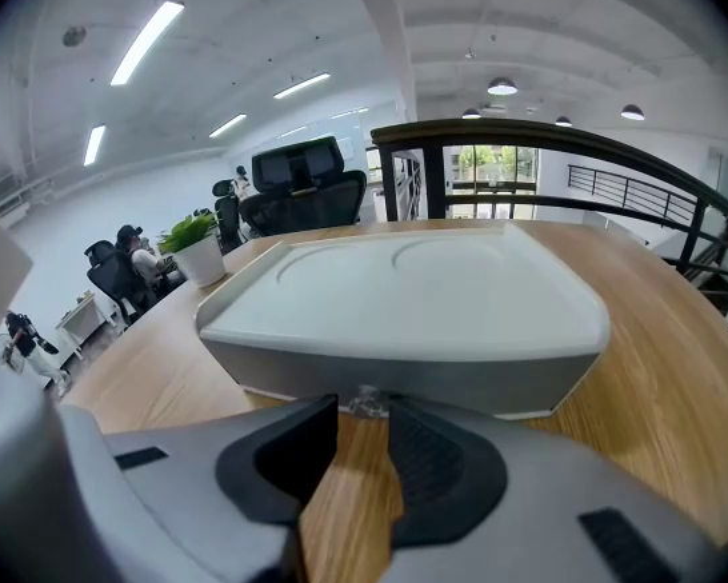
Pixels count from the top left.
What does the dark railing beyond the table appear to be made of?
The railing appears to be made of black-painted metal.
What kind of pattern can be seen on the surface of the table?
The table has a streaky wood-grain pattern.
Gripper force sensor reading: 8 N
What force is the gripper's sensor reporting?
The gripper's force sensor is reporting 8 N.
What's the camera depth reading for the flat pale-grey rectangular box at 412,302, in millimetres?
111 millimeters.
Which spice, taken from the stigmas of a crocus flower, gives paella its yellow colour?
Saffron
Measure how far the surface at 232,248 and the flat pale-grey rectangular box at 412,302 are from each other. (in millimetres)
2345 millimeters.
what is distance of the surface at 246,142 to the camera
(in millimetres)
4090 millimeters.
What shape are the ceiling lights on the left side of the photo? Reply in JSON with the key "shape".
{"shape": "long thin rectangle"}
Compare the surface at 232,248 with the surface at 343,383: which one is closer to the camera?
The surface at 343,383.
